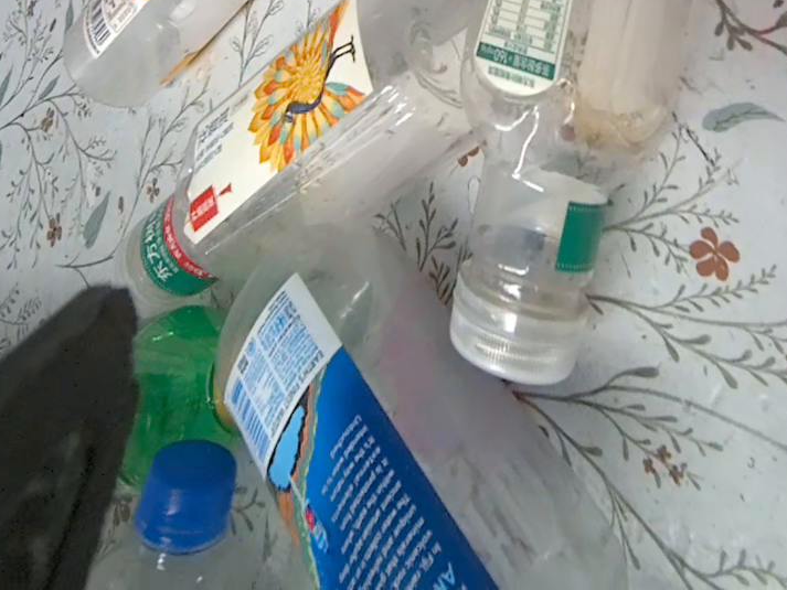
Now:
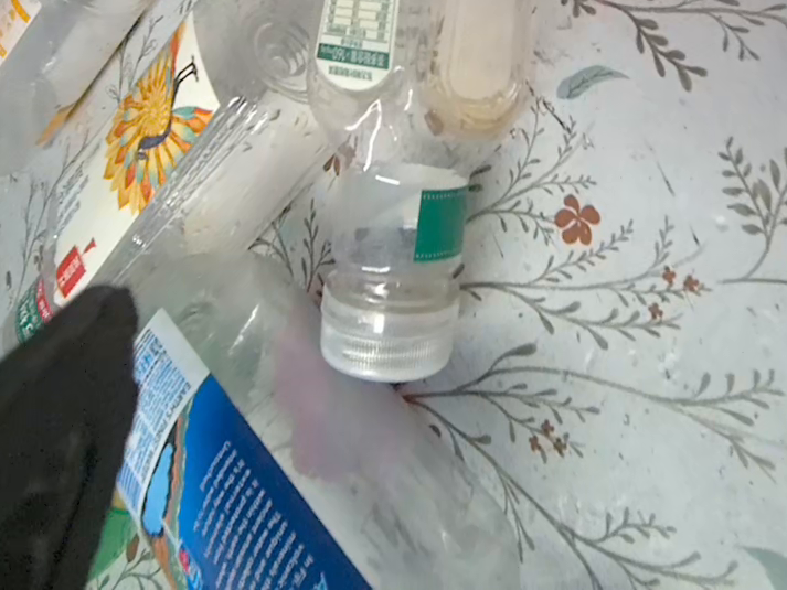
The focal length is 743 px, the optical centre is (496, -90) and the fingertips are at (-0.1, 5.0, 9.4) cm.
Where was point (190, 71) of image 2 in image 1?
[348, 49]
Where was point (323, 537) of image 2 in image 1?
[449, 526]
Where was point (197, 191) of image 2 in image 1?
[334, 163]
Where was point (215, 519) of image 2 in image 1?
[344, 488]
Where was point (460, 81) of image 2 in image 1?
[604, 95]
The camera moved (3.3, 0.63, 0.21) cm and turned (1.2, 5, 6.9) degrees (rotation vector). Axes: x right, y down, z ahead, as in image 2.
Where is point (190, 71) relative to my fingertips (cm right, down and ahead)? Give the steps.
In image 1: (348, 49)
Lens distortion: small
Without the rotation = (348, 49) rotated by (-1.2, -5, -6.9) degrees = (298, 89)
Disparity in x = 298 − 190 = 108 px
Pixels from centre = 298 − 496 = -198 px
Depth = (focal length × move right − pixels from centre × move ahead) ÷ disparity = (743 × 3.3 − (-198) × 0.21) ÷ 108 = (2451.9 − (-41.58)) ÷ 108 = 2493.48 ÷ 108 = 23.1 cm
Right of the camera ≈ -9.5 cm
Down from the camera ≈ 4.7 cm
Offset = (right, down, depth) − fingertips = (-9.5, 4.7, 23.1) − (-0.1, 5.0, 9.4) = (-9.4, -0.3, 13.7) cm
Between the fingers? no
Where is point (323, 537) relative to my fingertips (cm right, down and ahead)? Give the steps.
In image 1: (449, 526)
Lens distortion: small
Without the rotation = (449, 526) rotated by (-1.2, -5, -6.9) degrees = (460, 561)
Disparity in x = 460 − 323 = 137 px
Pixels from centre = 460 − 496 = -36 px
Depth = (focal length × move right − pixels from centre × move ahead) ÷ disparity = (743 × 3.3 − (-36) × 0.21) ÷ 137 = (2451.9 − (-7.56)) ÷ 137 = 2459.46 ÷ 137 = 18.0 cm
Right of the camera ≈ -4.2 cm
Down from the camera ≈ 14.3 cm
Offset = (right, down, depth) − fingertips = (-4.2, 14.3, 18.0) − (-0.1, 5.0, 9.4) = (-4.1, 9.3, 8.6) cm
Between the fingers? no
